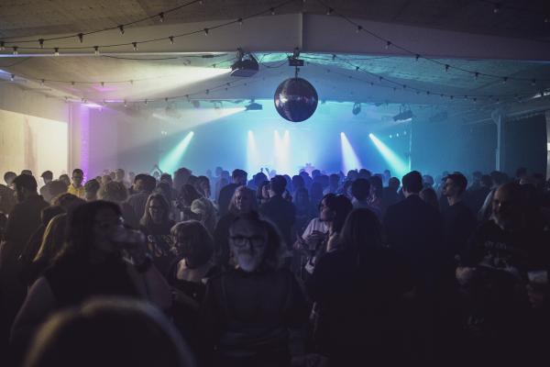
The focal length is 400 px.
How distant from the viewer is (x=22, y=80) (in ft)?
33.9

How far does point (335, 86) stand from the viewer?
11.9m

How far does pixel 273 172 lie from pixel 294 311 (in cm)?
1367

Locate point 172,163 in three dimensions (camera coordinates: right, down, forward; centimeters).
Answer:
(-577, -111, 2267)

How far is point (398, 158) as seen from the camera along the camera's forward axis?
21.8 meters

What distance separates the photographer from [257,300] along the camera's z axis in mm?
2115

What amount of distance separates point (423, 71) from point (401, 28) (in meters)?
2.97

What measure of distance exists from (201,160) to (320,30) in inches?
672

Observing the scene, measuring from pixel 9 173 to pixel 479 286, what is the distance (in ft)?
29.3

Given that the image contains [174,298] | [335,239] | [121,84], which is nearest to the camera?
[174,298]

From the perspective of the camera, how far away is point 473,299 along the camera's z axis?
8.63 feet

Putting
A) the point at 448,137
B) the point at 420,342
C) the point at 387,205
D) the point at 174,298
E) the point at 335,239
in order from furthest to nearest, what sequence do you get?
the point at 448,137, the point at 387,205, the point at 420,342, the point at 335,239, the point at 174,298

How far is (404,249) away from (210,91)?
358 inches

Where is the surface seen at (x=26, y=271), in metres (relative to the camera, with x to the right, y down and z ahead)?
(-1.88, 0.66, 3.04)

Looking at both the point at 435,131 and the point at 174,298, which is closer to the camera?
the point at 174,298

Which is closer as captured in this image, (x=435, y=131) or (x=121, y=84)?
(x=121, y=84)

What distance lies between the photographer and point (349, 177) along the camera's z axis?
877cm

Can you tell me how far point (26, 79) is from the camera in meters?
9.62

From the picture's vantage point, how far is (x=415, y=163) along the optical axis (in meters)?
19.0

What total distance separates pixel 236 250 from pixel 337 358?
100 centimetres

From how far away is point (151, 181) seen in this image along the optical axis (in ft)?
18.5

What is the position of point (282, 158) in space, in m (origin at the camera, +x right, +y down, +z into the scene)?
(0.48, -1.55, 24.78)

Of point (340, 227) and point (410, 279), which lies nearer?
point (410, 279)
